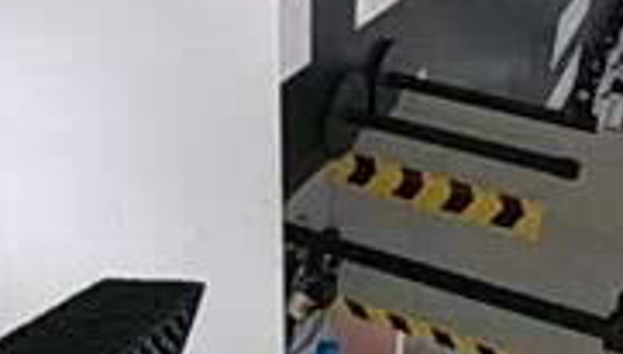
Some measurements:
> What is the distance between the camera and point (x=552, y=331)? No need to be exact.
~272cm.
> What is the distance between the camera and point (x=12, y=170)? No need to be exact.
~49cm.
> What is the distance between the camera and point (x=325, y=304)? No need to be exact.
~299cm.
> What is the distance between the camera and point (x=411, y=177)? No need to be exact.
~273cm.
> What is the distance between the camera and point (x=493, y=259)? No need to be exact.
~272cm.
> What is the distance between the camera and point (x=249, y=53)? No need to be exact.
~68cm.
